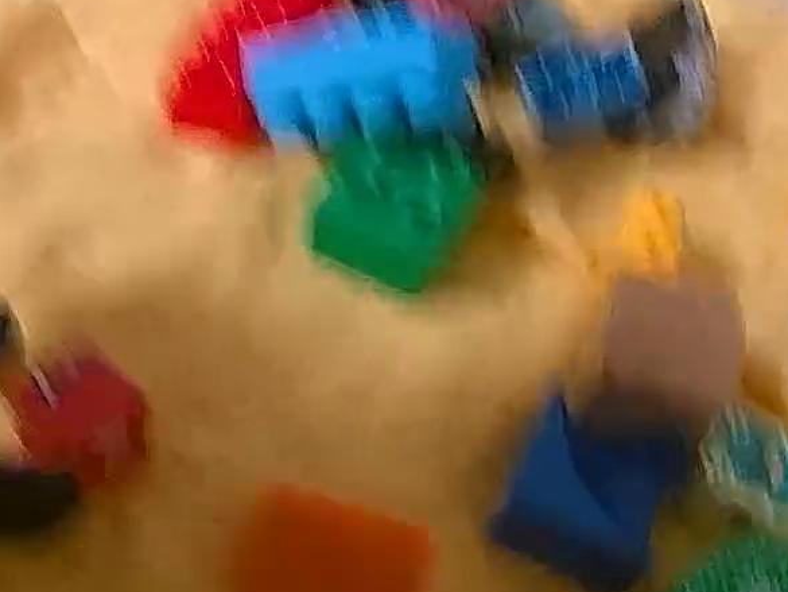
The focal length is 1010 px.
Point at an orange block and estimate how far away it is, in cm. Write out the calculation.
Pixel: (313, 561)
Edge pixels: (234, 548), (428, 575)
Size in the image = √((428 - 234)² + (575 - 548)²) = 196 px
Real size ≈ 3.4 cm
Depth = focal length × real size / size in the image = 1010 × 3.4 / 196 = 17.5 cm
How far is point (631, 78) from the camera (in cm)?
25.1
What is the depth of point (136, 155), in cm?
23.7
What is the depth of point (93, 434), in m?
0.177
